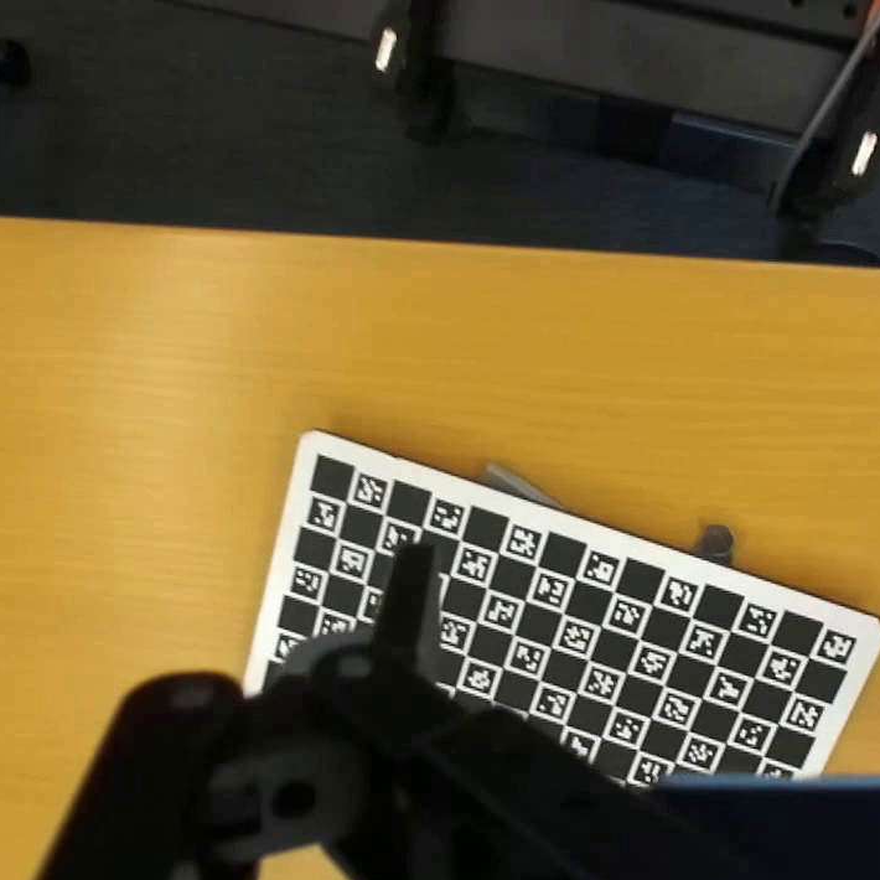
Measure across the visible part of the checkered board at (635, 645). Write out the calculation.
Real span ≈ 30.1 cm
Edges: (273, 559), (855, 698)
Span in pixels = √((855 - 273)² + (698 - 559)²) = 598 px
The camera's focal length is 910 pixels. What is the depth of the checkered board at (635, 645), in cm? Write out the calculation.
Depth = focal length · real span / span in pixels = 910 · 30.1 / 598 = 45.8 cm
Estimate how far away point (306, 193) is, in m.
1.511
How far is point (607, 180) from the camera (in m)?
1.445
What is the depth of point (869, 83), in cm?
43.1
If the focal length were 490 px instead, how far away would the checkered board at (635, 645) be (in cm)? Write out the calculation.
Depth = focal length · real span / span in pixels = 490 · 30.1 / 598 = 24.7 cm
